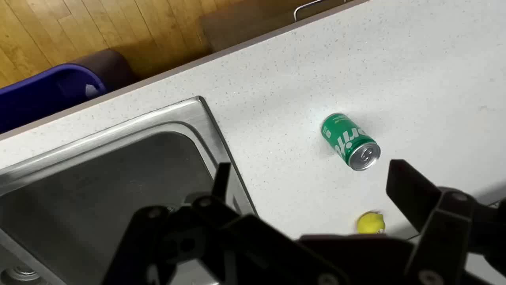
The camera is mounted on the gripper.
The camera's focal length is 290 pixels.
Judging by the image, how wide do you think the can near (357,149) is (cm)? Leave out the unit.
Answer:
5.3
how long is the can near (357,149) actually, not in the image
Use cm. Leave out the unit.
Answer:
11.2
